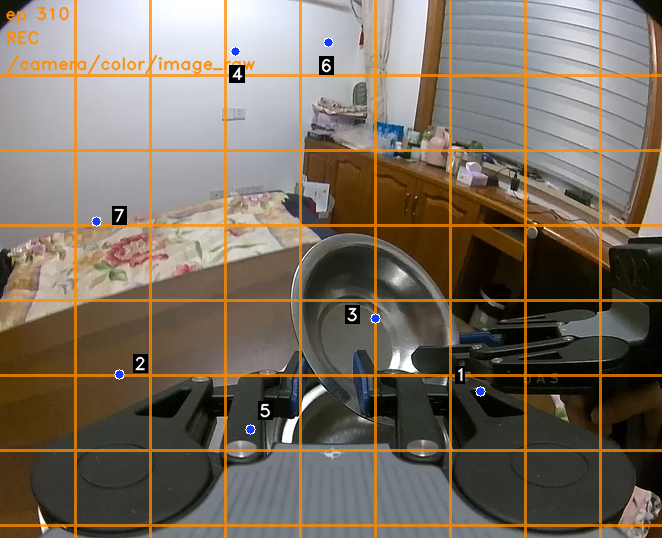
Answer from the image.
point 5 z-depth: 6.7 cm
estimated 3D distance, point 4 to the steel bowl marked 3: 221.2 cm
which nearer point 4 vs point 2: point 2
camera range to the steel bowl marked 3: 22.3 cm
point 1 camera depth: 8.6 cm
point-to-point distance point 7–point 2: 200.9 cm
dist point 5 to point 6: 262.0 cm
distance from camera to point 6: 183.1 cm
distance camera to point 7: 159.5 cm
